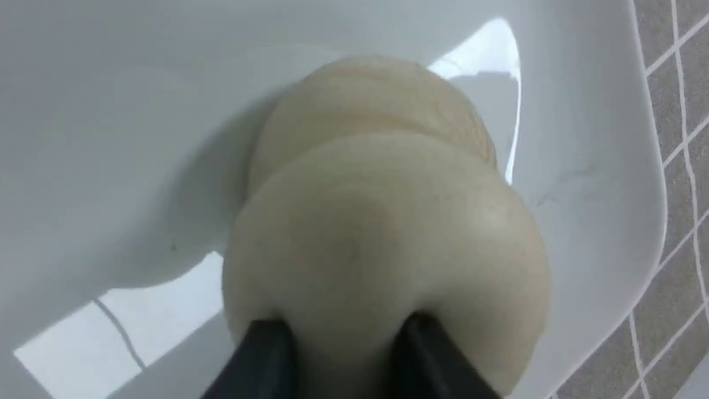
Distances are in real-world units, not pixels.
Query: Please compute the straight-line distance between the spot at [270, 24] and the spot at [622, 267]. Roughly is fine.
Result: Roughly 13 centimetres.
Query: Locate a plate and estimate the distance from the camera (cm).
Result: [6, 63], 11 centimetres
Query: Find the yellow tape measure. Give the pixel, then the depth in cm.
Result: I don't see the yellow tape measure anywhere in the frame.
Query: Where in the image do you see the held bun, and how far from the camera (in cm)?
Result: [382, 230], 11 centimetres
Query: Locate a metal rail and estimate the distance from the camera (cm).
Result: I'd need a view that shows the metal rail, and this one doesn't.
